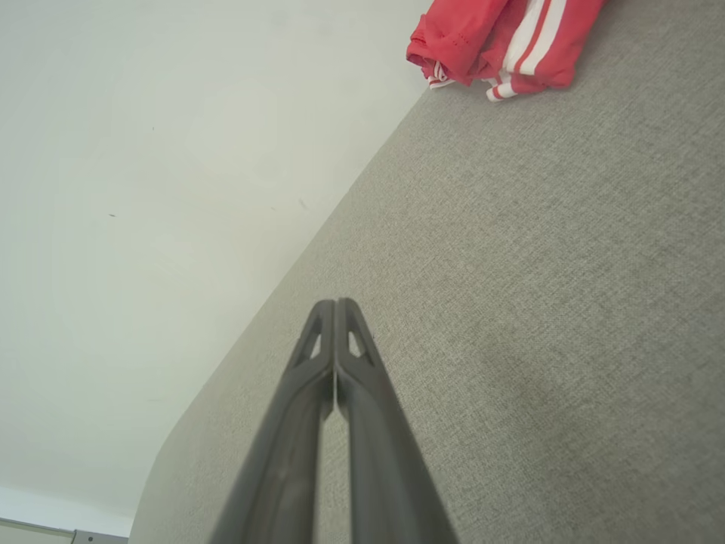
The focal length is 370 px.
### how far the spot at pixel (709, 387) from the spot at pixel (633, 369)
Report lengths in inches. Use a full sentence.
As the crow flies, the spot at pixel (709, 387) to the spot at pixel (633, 369) is 0.8 in.

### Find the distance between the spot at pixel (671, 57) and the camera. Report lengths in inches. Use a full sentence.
The estimated depth of the spot at pixel (671, 57) from the camera is 7.2 in.

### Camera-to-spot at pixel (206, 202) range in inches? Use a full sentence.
The z-distance from the camera to the spot at pixel (206, 202) is 23.7 in.

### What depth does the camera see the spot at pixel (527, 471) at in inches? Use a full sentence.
The range from the camera to the spot at pixel (527, 471) is 5.4 in.

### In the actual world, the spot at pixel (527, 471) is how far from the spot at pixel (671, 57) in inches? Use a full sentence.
Measured in 3D, the distance from the spot at pixel (527, 471) to the spot at pixel (671, 57) is 7.9 in.

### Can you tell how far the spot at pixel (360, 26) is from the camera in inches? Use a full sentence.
The spot at pixel (360, 26) sits 20.9 in from the camera.

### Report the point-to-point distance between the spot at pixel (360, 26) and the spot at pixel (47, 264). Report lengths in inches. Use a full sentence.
A straight line from the spot at pixel (360, 26) to the spot at pixel (47, 264) would be 24.7 in long.

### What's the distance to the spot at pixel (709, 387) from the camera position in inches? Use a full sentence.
The camera is separated from the spot at pixel (709, 387) by 4.4 in.

